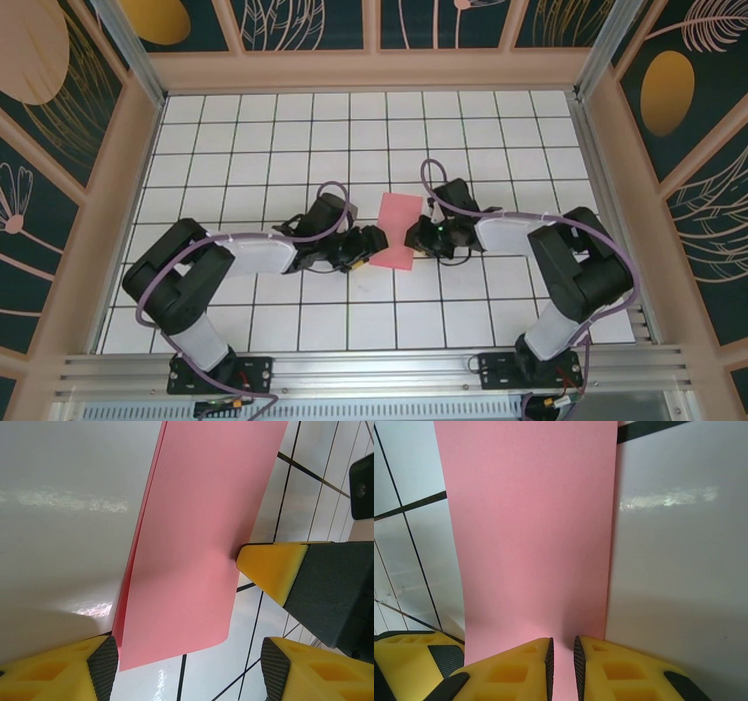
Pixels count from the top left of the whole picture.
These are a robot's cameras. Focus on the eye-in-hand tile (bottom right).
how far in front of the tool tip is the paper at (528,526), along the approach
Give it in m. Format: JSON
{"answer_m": 0.020}
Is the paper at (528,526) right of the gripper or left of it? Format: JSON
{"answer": "left"}
